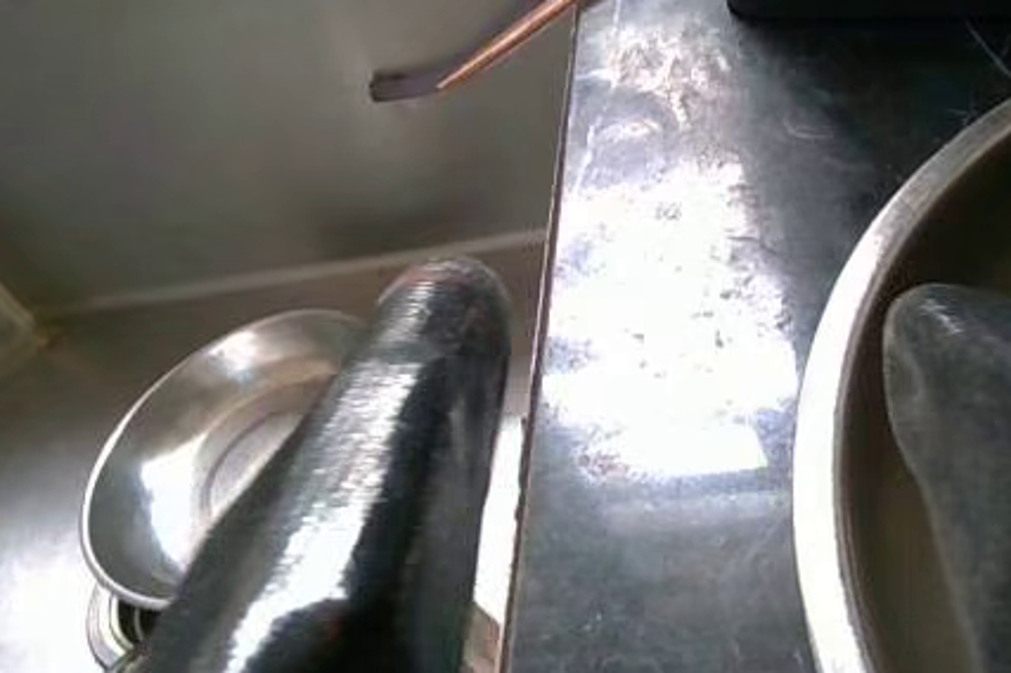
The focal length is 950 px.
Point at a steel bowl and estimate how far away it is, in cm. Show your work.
Position in the image: (214, 420)
Opposite edges: (96, 576), (293, 310)
Apparent size = √((293 - 96)² + (576 - 310)²) = 331 px
True size ≈ 17.0 cm
Depth = focal length · true size / apparent size = 950 · 17.0 / 331 = 48.8 cm
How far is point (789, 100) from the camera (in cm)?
24.0
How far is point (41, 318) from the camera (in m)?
0.64
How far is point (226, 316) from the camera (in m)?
0.61
